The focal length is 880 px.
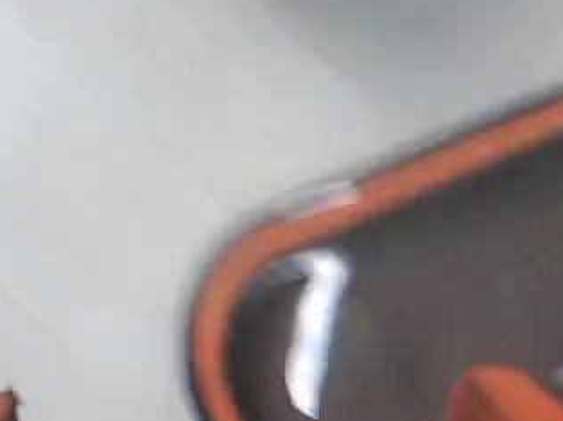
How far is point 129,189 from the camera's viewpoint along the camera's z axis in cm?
25.7

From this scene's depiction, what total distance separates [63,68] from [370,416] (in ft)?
0.45

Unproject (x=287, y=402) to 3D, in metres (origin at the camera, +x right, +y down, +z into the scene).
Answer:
(0.002, 0.056, 0.257)

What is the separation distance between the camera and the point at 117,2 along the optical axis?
0.26 metres

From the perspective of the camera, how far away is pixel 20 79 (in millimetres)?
256

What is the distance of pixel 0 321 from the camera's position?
25.0 centimetres

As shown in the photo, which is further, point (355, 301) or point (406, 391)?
point (355, 301)

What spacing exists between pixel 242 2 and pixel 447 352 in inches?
4.73

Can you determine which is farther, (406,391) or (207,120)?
(207,120)

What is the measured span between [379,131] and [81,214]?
0.301 ft

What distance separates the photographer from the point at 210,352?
0.25 meters

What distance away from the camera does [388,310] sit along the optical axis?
26.1 cm

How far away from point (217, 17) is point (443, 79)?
2.79 inches

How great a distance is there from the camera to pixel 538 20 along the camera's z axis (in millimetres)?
275

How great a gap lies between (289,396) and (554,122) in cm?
11.4

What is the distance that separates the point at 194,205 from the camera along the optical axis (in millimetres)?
259

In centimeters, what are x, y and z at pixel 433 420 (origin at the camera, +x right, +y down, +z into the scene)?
(1.7, 2.4, 10.2)

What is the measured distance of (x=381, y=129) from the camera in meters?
0.27

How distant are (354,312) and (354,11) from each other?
9.1cm

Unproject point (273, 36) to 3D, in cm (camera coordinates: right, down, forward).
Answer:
(-0.2, -5.2, 26.5)

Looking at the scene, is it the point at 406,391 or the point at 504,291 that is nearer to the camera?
the point at 406,391
